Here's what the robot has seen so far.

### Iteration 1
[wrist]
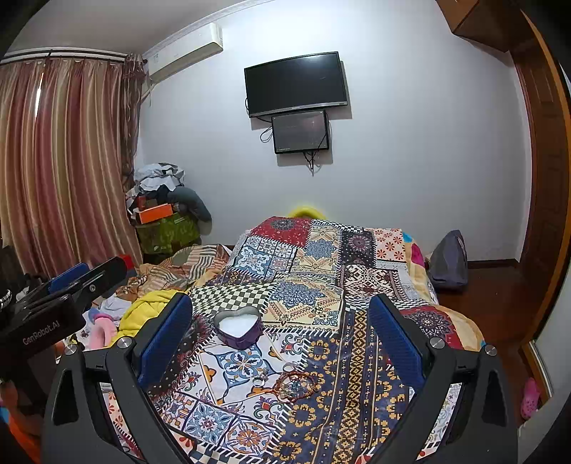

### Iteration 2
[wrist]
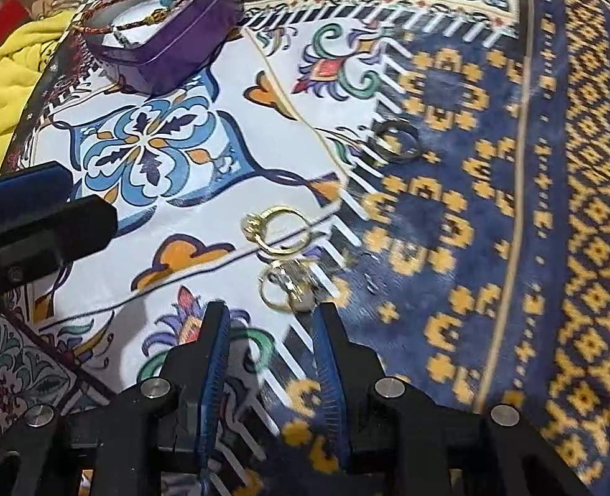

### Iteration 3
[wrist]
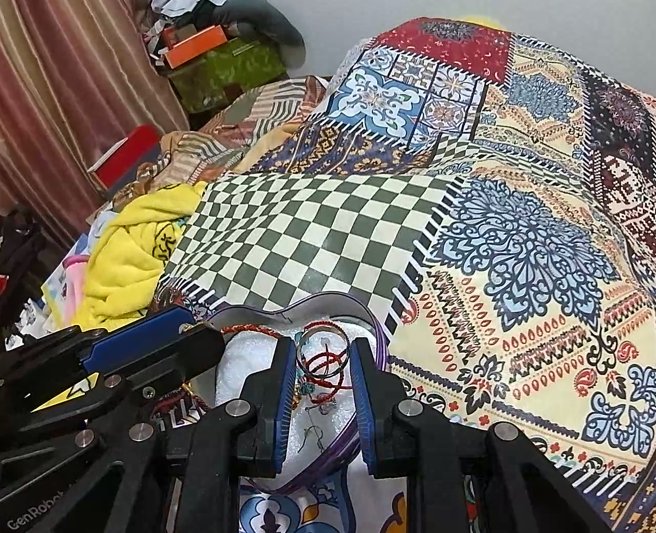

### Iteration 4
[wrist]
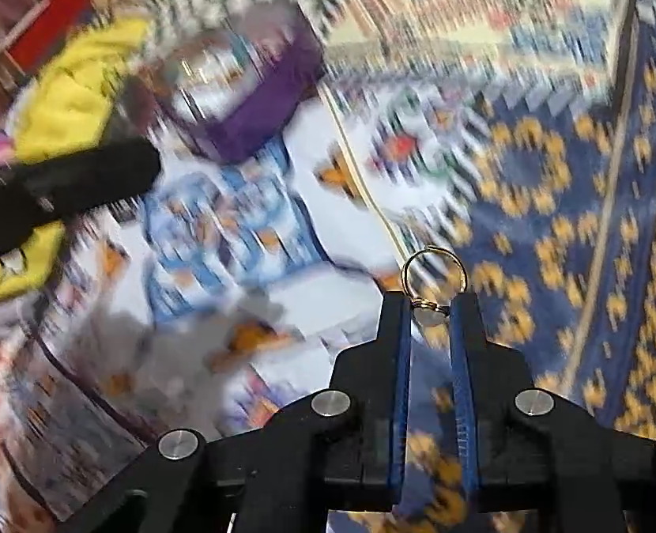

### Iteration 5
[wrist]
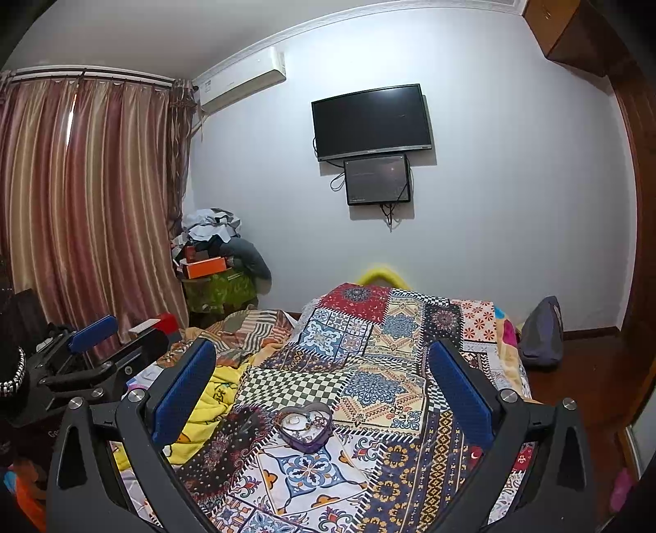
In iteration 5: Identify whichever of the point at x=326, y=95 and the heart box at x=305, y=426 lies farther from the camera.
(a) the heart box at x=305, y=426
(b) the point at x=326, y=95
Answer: b
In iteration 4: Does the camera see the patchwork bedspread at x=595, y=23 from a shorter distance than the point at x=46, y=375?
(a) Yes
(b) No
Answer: a
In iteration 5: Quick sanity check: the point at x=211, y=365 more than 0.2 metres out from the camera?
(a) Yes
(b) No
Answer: b
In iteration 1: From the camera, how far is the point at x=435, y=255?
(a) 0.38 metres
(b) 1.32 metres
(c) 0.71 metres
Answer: b
